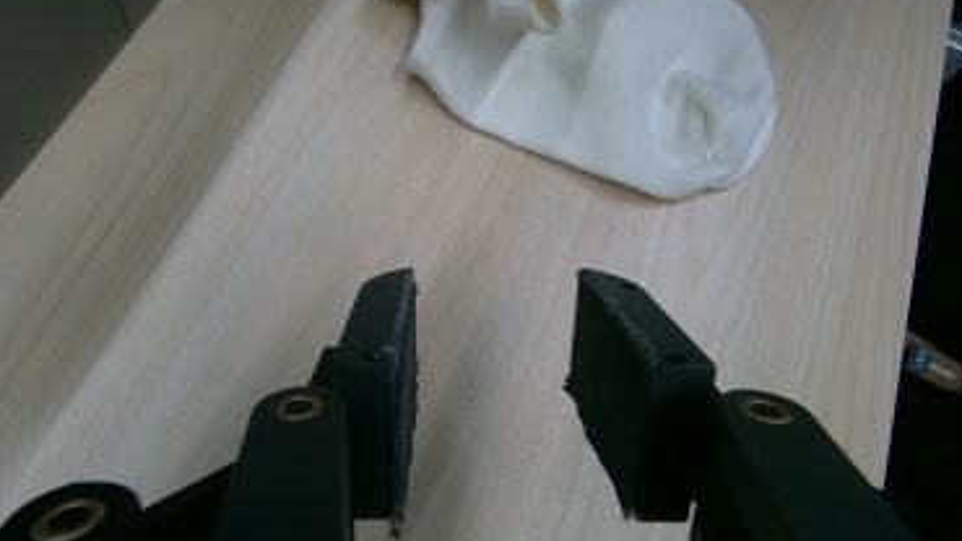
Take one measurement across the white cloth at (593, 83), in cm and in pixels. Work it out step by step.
Physical span ≈ 11.4 cm
Opposite edges: (427, 83), (773, 83)
Apparent span = 773 - 427 = 346 px
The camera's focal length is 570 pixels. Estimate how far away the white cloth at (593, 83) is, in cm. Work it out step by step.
Depth = focal length · physical span / apparent span = 570 · 11.4 / 346 = 18.8 cm
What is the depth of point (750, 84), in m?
0.19
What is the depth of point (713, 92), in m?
0.18
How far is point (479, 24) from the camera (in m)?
0.18
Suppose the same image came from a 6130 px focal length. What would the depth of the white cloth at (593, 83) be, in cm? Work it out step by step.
Depth = focal length · physical span / apparent span = 6130 · 11.4 / 346 = 202.0 cm
